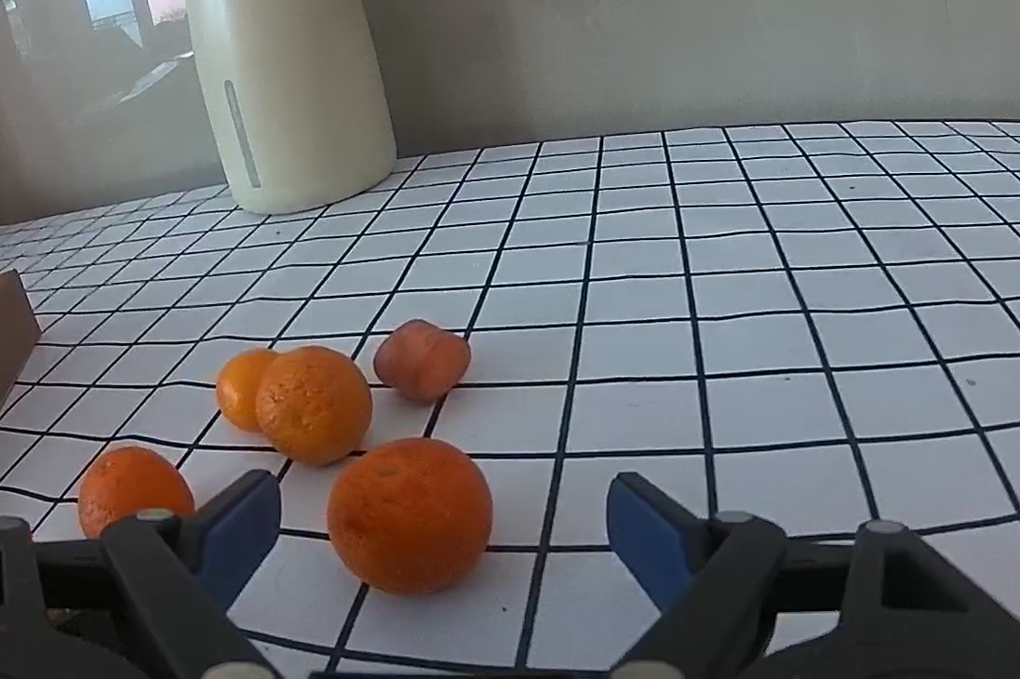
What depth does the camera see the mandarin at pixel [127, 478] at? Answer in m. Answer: about 0.19 meters
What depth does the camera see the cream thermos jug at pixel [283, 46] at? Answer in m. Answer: about 0.43 meters
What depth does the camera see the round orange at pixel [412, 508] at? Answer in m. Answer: about 0.17 meters
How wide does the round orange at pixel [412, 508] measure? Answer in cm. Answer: about 4 centimeters
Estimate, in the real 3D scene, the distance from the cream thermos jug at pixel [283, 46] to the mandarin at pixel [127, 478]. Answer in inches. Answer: about 13 inches
